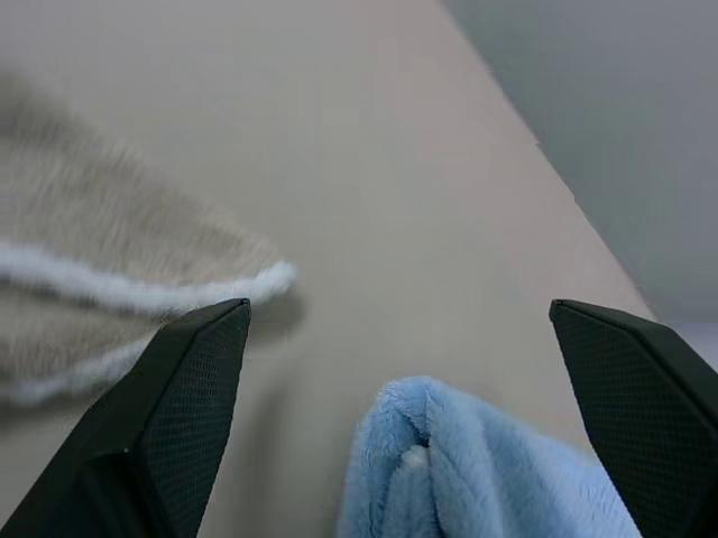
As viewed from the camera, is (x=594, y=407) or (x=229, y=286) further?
(x=229, y=286)

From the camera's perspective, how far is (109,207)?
0.409 ft

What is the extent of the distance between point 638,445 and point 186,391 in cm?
7.4

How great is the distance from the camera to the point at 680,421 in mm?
63

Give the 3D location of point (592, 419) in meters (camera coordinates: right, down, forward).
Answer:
(0.047, 0.030, 0.087)

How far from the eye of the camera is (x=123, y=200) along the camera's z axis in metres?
0.13

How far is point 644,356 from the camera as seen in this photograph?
7.0cm

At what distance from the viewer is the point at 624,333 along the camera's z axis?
76 mm

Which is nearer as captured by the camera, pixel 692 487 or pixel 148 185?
pixel 692 487

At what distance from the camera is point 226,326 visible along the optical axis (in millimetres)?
88

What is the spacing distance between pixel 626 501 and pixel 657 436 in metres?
0.02

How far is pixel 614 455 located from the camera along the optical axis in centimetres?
7.9

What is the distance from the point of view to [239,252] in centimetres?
14.2

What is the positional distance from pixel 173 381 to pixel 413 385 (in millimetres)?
79

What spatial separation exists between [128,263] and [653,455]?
12.4cm

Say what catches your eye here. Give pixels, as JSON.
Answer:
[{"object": "light blue towel", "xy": [471, 470]}]

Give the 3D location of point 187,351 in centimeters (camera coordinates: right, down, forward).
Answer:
(-2.6, 1.3, 7.0)

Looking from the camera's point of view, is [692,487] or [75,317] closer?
[692,487]
